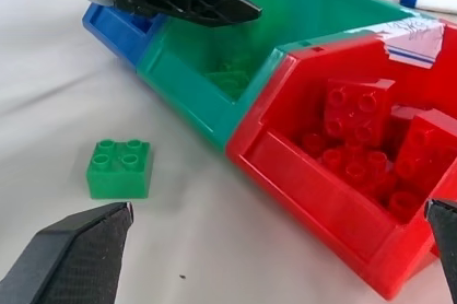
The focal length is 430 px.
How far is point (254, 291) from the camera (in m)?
0.211
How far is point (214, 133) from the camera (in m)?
0.251
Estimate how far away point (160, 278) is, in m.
0.211
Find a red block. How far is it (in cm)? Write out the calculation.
Position in the image: (358, 106)
Edge pixels: (325, 108), (389, 114)
Size in the image = sqrt((389 - 325)^2 + (114 - 108)^2) = 64 px
Physical size ≈ 3.4 cm
Depth = focal length * physical size / size in the image = 430 * 3.4 / 64 = 22.8 cm
